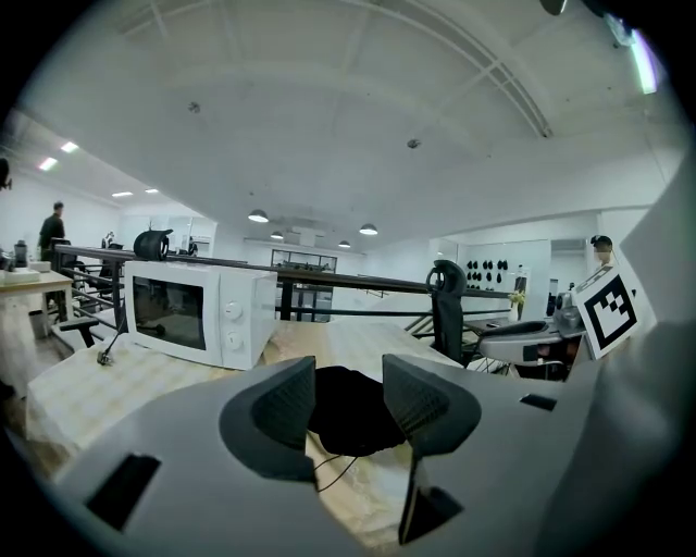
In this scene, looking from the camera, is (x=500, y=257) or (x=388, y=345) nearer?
(x=388, y=345)

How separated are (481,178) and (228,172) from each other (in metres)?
5.235

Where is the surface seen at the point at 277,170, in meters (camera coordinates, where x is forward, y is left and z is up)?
(3.088, 1.576, 2.345)

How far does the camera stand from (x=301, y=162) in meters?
2.951

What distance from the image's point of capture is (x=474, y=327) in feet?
3.503

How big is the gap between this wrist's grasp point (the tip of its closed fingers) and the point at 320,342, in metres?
0.558

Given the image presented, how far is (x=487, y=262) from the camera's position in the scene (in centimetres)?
379.7

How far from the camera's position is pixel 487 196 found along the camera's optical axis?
7.556 ft

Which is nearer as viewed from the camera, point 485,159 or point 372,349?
point 372,349

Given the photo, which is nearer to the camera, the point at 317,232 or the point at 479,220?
the point at 479,220

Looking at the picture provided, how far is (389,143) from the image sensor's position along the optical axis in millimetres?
2379

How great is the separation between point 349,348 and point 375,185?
153.18 inches

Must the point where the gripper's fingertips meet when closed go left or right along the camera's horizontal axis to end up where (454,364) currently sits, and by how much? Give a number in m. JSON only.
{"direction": "right", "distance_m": 0.369}

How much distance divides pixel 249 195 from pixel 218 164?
1328 millimetres

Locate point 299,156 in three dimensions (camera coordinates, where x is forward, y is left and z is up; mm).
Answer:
(2764, 988, 2394)

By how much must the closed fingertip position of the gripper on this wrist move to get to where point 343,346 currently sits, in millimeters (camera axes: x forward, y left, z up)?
(494, 32, -217)

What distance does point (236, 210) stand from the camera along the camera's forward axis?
4.288 metres

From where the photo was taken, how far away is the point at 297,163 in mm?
2966

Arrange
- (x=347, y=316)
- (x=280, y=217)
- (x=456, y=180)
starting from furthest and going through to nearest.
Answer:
(x=280, y=217)
(x=456, y=180)
(x=347, y=316)

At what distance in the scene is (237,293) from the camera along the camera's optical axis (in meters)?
0.325

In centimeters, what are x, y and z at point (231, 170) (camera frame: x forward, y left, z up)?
(276.9, 259.4, 233.4)

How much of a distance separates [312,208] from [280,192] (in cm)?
111.8

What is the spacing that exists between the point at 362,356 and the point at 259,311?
1.218 ft

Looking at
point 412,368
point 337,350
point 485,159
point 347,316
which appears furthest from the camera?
point 485,159

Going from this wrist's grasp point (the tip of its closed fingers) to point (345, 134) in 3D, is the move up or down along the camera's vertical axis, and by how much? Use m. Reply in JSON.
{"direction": "up", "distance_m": 2.482}

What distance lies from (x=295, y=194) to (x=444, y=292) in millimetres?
4468

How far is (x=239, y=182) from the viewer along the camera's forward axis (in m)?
3.232
